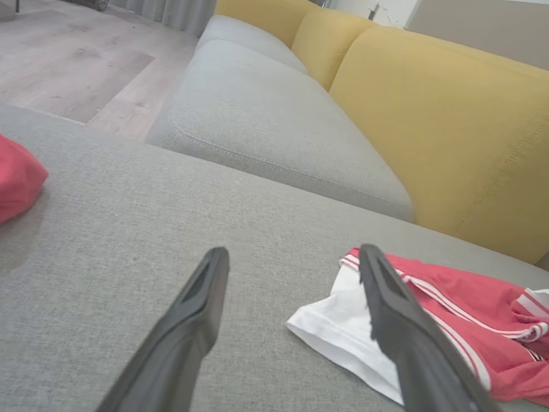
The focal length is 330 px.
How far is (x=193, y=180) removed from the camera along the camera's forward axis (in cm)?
36.2

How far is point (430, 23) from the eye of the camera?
1.523 m

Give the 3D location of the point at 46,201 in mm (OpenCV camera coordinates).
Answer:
(-172, -3, 255)

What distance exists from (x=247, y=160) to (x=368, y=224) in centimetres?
25.3

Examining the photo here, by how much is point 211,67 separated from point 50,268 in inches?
32.61

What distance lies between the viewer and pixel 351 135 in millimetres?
879

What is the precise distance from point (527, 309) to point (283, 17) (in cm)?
272.9

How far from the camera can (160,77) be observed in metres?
1.861

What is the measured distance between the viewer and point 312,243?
0.329 meters

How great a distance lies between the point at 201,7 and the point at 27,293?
12.090 feet

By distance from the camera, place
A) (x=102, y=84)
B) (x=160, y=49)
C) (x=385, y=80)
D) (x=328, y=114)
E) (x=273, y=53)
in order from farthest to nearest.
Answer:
(x=160, y=49) > (x=273, y=53) > (x=102, y=84) > (x=385, y=80) > (x=328, y=114)

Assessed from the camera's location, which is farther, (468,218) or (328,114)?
(328,114)

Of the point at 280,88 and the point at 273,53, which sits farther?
the point at 273,53

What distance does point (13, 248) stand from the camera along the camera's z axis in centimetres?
20.9

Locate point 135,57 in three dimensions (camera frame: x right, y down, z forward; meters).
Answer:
(-0.803, -0.857, 1.992)

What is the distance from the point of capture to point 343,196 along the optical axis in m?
0.644

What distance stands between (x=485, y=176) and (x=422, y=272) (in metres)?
0.426

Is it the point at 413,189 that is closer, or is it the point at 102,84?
the point at 413,189

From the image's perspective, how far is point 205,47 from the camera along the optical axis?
1256 millimetres

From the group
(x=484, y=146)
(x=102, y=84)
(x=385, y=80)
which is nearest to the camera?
(x=484, y=146)

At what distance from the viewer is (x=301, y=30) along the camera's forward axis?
2442 mm

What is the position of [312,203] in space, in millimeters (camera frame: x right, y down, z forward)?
(49, -2, 420)

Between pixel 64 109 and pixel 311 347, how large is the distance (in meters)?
1.279
